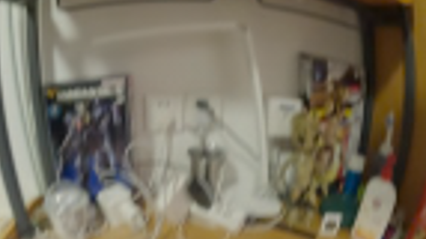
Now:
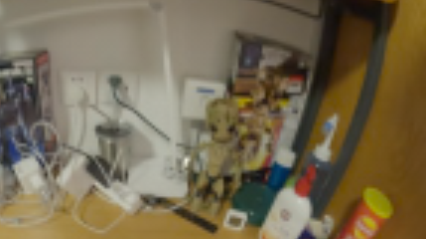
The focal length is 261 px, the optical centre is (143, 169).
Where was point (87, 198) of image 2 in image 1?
[187, 223]
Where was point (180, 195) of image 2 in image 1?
[275, 212]
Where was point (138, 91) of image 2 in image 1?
[222, 114]
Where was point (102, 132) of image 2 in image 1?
[195, 155]
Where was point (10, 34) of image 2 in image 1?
[88, 57]
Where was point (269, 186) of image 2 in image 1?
[346, 194]
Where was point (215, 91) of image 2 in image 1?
[295, 107]
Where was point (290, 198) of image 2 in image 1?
[379, 185]
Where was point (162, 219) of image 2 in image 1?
[265, 235]
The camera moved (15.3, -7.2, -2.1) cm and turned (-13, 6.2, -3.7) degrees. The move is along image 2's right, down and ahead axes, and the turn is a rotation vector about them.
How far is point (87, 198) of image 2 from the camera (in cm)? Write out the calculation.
Match in image 1: (187, 223)
Lens distortion: small
Without the rotation = (187, 223) rotated by (13, -6.2, 3.7) degrees = (156, 164)
Disparity in x = 156 - 87 = 69 px
Pixels from centre = 156 - 143 = 13 px
Depth = (focal length × move right - pixels from centre × move ahead) / disparity = (261 × 15.3 - 13 × (-2.1)) / 69 = (3993.3 - (-27.3)) / 69 = 4020.6 / 69 = 58.3 cm
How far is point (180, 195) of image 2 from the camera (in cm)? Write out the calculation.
Match in image 1: (275, 212)
Lens distortion: too large to triangulate
Depth by eye ≈ 59.0 cm
